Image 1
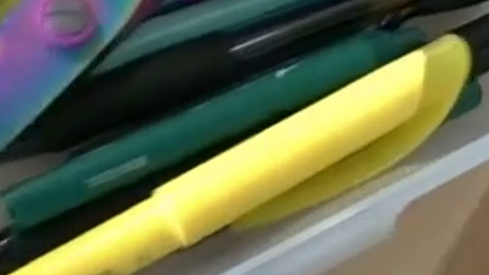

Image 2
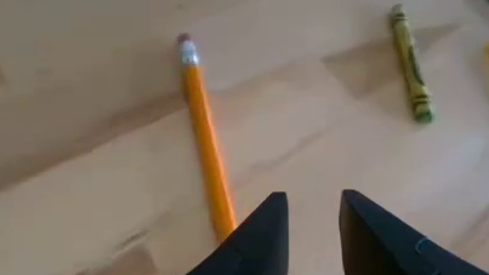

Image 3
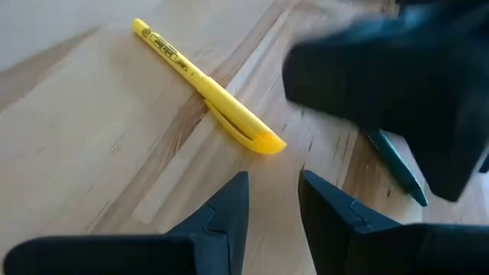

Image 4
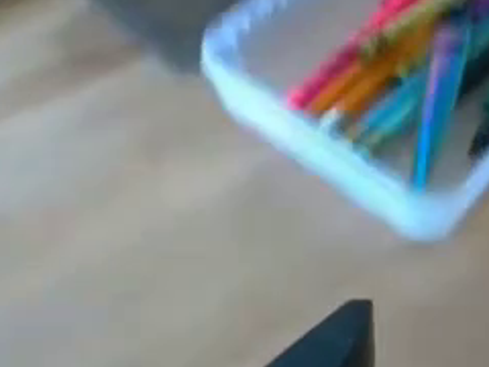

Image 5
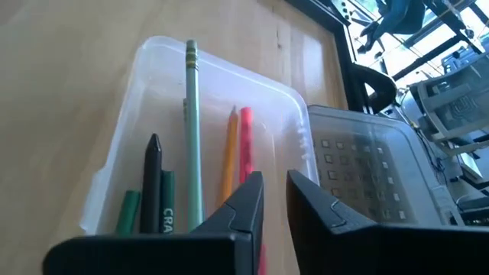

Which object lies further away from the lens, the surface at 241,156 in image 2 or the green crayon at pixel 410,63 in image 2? green crayon at pixel 410,63 in image 2
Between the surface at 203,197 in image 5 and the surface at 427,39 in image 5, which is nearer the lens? surface at 203,197 in image 5
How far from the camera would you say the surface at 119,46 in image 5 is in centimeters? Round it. 18
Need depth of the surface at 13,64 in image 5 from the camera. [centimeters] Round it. 14
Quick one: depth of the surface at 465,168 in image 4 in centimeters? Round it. 27
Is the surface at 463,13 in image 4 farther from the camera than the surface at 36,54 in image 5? Yes
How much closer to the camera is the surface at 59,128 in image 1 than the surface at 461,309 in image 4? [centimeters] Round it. 13
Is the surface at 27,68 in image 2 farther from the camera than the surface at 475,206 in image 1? Yes
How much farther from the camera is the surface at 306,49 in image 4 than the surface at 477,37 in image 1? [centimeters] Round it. 19
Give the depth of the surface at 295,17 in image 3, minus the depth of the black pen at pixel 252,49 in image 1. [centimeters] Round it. 9
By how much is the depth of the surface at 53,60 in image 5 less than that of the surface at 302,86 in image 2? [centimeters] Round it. 5
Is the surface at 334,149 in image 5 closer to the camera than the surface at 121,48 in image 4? Yes
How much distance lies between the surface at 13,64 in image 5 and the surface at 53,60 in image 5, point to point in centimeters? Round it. 2
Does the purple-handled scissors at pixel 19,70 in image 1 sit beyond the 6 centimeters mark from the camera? Yes
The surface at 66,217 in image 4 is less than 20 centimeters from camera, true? No
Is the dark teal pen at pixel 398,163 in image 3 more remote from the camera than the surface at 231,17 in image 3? No
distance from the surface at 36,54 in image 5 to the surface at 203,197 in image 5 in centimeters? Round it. 14
